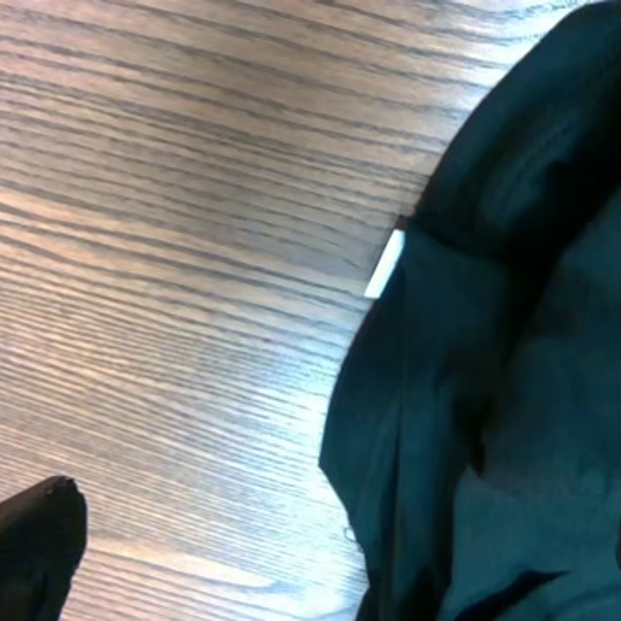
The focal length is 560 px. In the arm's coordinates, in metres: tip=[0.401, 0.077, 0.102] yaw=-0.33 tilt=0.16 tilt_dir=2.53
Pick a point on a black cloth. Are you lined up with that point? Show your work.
Black cloth: at (528, 335)
Where the gripper would land: (401, 289)
Offset right in the image ≈ 0.044 m
Offset up in the image ≈ -0.012 m
Image right, in the arm's axes = (cos(yaw), sin(yaw)) = (cos(-0.33), sin(-0.33)) = (0.946, -0.324)
Image up, in the arm's axes = (-sin(yaw), cos(yaw)) = (0.324, 0.946)
Move = offset right × image right + offset up × image up = 0.044 × (0.946, -0.324) + (-0.012) × (0.324, 0.946) = (0.038, -0.026) m
Target = tip + move = (0.401, 0.077) + (0.038, -0.026) = (0.439, 0.051) m
Distance to move = √(0.038² + (-0.026)²) = 0.046 m
Lined up (within 0.02 m)? 0.046 ≥ 0.02, so no
